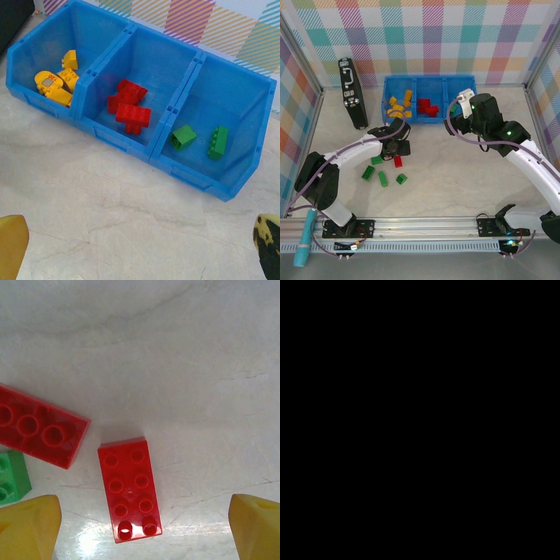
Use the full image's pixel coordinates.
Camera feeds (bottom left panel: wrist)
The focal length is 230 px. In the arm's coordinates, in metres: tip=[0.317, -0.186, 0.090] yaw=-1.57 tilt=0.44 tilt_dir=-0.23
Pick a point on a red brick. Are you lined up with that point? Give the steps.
Red brick: at (129, 489)
Spot straight below the gripper: (135, 474)
Error right in the picture ≈ -0.003 m
Error up in the picture ≈ -0.010 m
Picture right, in the arm's axes = (cos(yaw), sin(yaw)) = (cos(-1.57), sin(-1.57)) = (0.001, -1.000)
Picture up, in the arm's axes = (-sin(yaw), cos(yaw)) = (1.000, 0.001)
Move = error right × picture right + error up × picture up = -0.003 × (0.001, -1.000) + (-0.010) × (1.000, 0.001) = (-0.010, 0.003) m
Goal = tip + move = (0.317, -0.186) + (-0.010, 0.003) = (0.307, -0.183) m
Distance to move = √((-0.010)² + 0.003²) = 0.010 m
Lined up (within 0.02 m)? 0.010 < 0.02, so yes
